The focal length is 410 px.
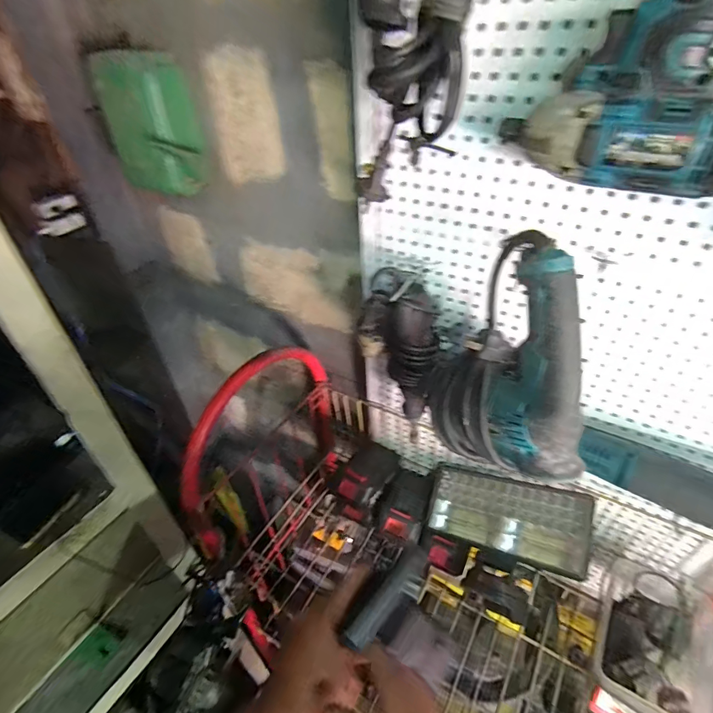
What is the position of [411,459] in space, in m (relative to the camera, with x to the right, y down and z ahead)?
(0.096, 0.179, 0.712)

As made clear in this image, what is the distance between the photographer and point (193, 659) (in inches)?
32.33

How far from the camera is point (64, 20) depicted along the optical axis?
585 millimetres

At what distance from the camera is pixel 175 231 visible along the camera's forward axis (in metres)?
0.726

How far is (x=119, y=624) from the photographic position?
0.584 metres

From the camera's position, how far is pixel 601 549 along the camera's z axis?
0.615m

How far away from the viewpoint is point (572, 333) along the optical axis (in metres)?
0.312

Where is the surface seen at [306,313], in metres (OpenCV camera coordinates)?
(-0.084, -0.072, 0.684)

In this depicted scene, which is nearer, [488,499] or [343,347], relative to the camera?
[488,499]

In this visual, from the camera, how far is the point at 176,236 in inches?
29.04

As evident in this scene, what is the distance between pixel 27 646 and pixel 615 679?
0.698 meters

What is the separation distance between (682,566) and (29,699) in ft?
2.732

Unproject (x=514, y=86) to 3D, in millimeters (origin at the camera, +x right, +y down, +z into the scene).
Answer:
(129, -220, 332)

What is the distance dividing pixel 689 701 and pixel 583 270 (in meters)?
0.484

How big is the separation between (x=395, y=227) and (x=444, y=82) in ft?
0.624

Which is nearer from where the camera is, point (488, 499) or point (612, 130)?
point (612, 130)

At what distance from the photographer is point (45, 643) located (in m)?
0.522

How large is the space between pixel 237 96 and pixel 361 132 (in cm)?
21.6

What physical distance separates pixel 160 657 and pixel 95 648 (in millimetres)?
317

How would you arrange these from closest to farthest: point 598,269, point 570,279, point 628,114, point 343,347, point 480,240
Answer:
point 628,114, point 570,279, point 598,269, point 480,240, point 343,347

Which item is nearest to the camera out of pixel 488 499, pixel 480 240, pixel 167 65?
pixel 480 240

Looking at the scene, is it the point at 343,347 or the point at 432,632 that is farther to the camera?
the point at 343,347

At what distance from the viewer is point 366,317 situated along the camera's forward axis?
519 mm
